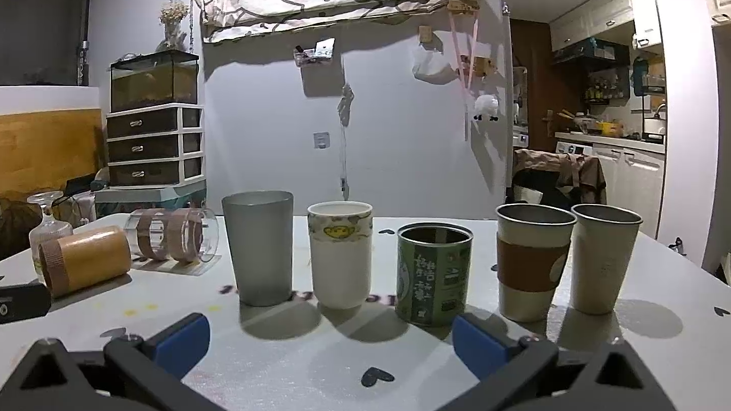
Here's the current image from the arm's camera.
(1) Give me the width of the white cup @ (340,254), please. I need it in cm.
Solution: 5.9 cm.
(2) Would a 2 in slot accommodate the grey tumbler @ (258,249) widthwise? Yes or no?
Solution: No.
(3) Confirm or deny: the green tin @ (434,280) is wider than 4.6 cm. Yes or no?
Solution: Yes.
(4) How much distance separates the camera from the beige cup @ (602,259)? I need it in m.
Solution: 0.293 m.
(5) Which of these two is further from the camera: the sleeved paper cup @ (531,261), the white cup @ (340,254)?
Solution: The white cup.
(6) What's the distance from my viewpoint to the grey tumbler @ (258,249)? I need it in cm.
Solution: 36.9 cm.
